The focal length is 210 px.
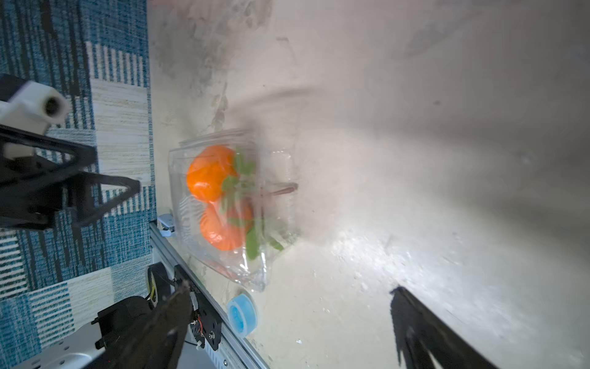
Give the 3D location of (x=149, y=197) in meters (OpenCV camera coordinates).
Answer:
(-0.421, 0.040, 0.617)

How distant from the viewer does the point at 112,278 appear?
0.60 meters

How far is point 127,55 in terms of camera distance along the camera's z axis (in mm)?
504

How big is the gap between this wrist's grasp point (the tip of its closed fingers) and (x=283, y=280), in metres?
0.17

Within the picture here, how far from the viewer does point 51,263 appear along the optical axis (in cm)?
49.8

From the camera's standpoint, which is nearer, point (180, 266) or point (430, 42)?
point (430, 42)

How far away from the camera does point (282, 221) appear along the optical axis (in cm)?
24.3

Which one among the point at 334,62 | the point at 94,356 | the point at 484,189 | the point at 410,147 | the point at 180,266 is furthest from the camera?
the point at 180,266

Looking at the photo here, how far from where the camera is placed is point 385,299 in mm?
169

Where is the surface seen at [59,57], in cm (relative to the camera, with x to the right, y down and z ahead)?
(-48.4, -24.3, 43.1)

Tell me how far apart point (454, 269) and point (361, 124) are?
0.378 feet

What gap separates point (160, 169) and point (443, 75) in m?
0.57

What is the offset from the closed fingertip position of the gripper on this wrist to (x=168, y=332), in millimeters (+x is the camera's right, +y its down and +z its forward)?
(-48, 3, -15)

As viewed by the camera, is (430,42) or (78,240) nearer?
(430,42)

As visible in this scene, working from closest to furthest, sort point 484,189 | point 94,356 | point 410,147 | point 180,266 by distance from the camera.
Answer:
point 484,189
point 410,147
point 94,356
point 180,266

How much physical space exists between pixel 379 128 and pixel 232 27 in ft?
0.76

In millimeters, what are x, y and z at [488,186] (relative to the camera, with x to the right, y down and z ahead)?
(117, 2, 122)

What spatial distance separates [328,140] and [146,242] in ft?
2.29

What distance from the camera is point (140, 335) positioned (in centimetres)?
6.7

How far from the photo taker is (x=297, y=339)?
24.4 cm

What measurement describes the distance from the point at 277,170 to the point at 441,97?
162mm

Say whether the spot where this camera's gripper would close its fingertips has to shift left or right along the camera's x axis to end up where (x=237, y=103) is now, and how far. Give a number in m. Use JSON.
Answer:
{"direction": "left", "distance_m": 0.073}

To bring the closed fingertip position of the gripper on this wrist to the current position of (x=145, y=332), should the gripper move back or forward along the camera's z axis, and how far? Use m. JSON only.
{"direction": "back", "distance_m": 0.027}

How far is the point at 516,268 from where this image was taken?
0.12m

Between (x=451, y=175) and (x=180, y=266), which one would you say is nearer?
(x=451, y=175)

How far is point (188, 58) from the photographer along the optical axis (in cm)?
35.4

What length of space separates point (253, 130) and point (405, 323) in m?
0.23
